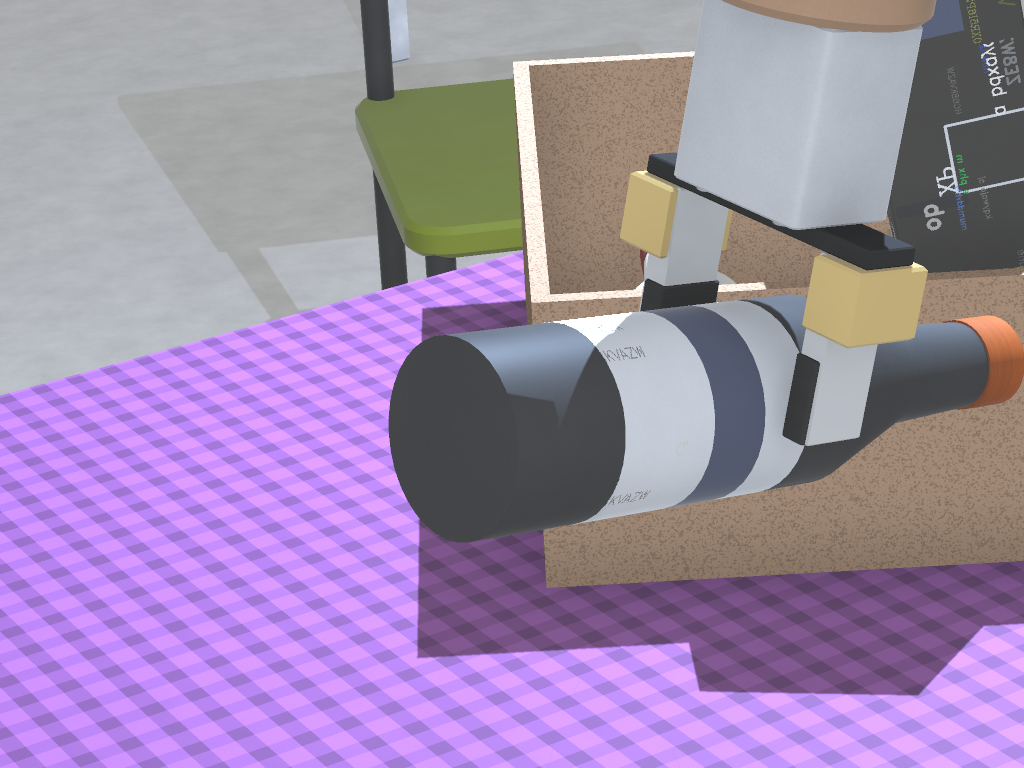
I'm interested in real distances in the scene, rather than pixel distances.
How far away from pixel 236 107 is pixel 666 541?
3.394m

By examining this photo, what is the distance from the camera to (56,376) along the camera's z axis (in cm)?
354.5

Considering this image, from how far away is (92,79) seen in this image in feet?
15.199

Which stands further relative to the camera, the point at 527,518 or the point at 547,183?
the point at 547,183

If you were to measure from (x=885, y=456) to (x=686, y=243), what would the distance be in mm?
235

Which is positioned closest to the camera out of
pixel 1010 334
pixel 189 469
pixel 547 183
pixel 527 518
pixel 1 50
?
pixel 527 518

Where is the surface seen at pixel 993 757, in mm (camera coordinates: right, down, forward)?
(166, 129, 1014)

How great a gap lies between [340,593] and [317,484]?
10.1 cm

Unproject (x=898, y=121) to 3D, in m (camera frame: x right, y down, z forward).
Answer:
(0.115, -0.078, 0.874)

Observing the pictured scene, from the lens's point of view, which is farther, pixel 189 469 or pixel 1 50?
pixel 1 50

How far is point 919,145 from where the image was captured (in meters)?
1.105

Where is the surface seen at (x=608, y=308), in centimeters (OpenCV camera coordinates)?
(3.6, -2.8, 110.0)

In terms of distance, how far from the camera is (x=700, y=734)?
1038 millimetres

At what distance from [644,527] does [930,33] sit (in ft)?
0.716

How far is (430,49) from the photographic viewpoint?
468.6 centimetres

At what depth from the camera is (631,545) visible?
1.140 meters

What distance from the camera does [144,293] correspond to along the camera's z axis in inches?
148.80

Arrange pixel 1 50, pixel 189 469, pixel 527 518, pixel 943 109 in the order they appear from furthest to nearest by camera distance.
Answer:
1. pixel 1 50
2. pixel 189 469
3. pixel 943 109
4. pixel 527 518

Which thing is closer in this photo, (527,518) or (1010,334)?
(527,518)

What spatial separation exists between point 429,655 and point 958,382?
0.249 m

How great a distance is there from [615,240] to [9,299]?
248.2cm

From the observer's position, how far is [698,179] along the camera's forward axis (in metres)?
0.892

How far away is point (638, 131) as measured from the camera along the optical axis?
54.35 inches
